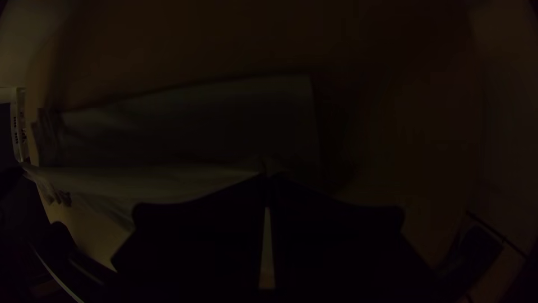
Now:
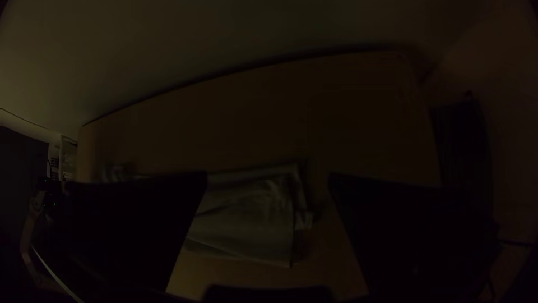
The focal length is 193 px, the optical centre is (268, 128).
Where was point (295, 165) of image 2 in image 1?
[299, 76]
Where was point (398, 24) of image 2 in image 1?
out of view
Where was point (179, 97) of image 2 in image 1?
out of view
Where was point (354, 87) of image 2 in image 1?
out of view
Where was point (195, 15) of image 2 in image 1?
out of view
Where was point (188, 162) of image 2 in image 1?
[112, 80]
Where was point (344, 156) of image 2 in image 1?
[385, 74]
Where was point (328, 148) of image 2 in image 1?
[361, 54]
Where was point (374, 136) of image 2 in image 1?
[426, 54]
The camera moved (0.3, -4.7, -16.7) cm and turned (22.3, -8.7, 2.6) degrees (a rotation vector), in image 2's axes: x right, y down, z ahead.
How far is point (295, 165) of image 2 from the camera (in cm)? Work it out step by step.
Same point in image 1: (299, 76)
Lens distortion: small
Without the rotation = (299, 76) rotated by (-22.3, 8.7, -2.6) degrees = (328, 150)
Disparity in x = 328 − 295 = 33 px
Pixels from centre = 328 − 268 = 60 px
Depth = (focal length × move right − pixels from centre × move ahead) / disparity = (193 × 0.3 − 60 × (-16.7)) / 33 = (57.9 − (-1002)) / 33 = 1059.9 / 33 = 32.1 cm
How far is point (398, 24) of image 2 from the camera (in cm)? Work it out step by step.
Same point in image 1: out of view, so can't triangulate
Estimated depth ≈ 31.7 cm
